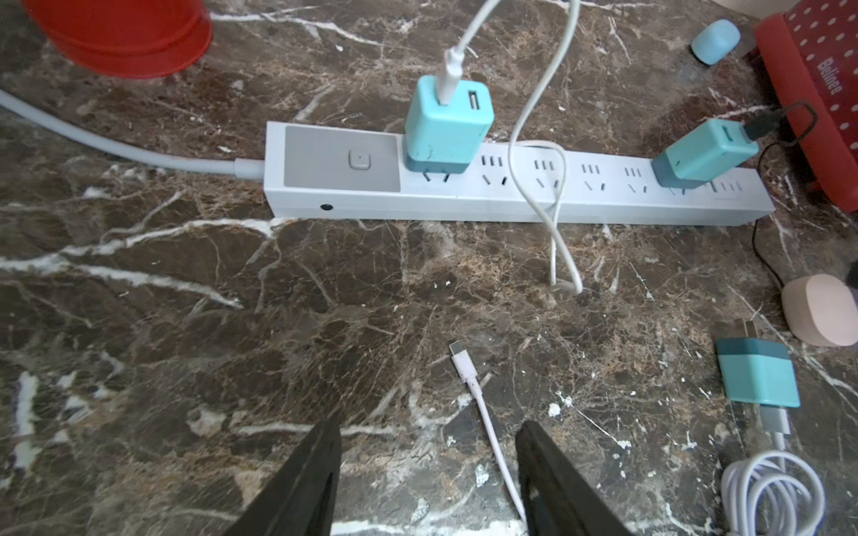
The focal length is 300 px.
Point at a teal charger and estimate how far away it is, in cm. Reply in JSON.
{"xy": [716, 146], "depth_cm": 20.6}
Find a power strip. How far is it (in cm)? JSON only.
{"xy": [338, 173], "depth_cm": 17.4}
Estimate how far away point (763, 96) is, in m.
0.399
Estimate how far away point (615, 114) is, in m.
0.308
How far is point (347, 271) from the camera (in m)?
0.191
